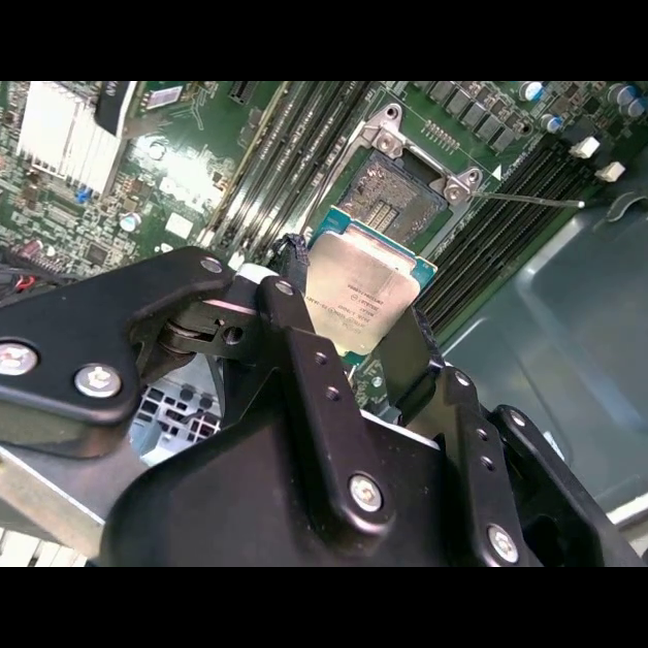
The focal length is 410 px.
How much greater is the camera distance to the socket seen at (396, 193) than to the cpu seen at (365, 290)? 7.4 cm.
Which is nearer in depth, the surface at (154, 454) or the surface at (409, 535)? The surface at (409, 535).
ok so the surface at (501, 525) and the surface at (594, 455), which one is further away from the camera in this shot The surface at (594, 455).
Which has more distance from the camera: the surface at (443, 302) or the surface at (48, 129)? The surface at (443, 302).
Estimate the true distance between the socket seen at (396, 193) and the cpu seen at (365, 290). 9.8 cm.
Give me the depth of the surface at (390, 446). 8.8 cm.
